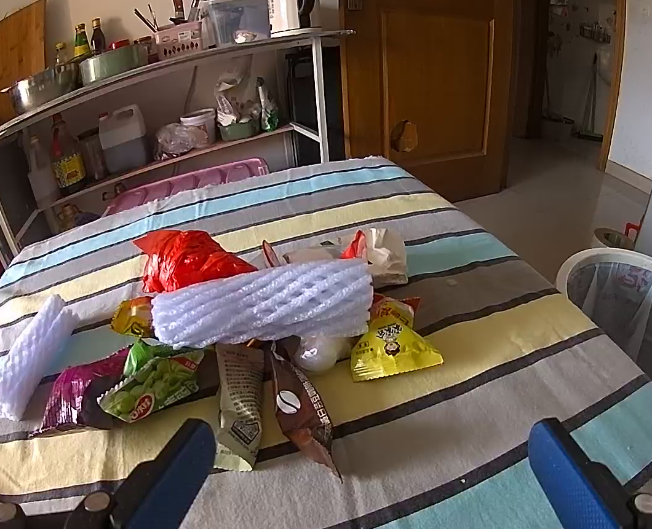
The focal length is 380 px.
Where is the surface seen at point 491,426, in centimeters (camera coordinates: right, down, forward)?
(8.6, 8.4, 17.0)

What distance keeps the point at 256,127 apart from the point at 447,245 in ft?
3.687

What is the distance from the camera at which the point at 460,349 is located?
0.220 meters

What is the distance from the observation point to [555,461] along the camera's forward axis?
77 millimetres

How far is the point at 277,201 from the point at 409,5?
3.540 feet

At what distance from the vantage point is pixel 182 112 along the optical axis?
1277 mm

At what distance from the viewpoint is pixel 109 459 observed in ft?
0.566

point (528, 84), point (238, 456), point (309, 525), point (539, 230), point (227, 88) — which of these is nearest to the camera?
point (309, 525)

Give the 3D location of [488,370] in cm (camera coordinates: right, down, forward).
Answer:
(9.5, 6.1, 20.3)

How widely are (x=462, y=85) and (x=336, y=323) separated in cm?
143.2

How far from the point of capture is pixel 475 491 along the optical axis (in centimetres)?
14.2

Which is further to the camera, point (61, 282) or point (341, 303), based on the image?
point (61, 282)

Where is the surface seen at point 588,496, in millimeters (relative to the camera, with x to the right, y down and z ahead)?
(58, 50, 57)

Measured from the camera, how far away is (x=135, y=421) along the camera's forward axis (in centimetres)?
17.8

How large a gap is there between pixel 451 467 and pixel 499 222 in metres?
1.454

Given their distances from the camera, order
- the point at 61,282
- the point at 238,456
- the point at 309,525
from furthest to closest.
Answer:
the point at 61,282 > the point at 238,456 > the point at 309,525

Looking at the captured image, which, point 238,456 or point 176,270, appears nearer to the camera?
point 238,456

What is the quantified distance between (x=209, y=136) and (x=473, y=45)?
1.041 meters

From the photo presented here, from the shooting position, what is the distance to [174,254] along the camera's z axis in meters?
0.234

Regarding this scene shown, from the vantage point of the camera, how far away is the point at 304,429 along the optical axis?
16.9 centimetres

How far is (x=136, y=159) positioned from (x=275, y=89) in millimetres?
570

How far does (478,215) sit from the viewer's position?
4.826 ft

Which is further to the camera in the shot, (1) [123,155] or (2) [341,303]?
(1) [123,155]
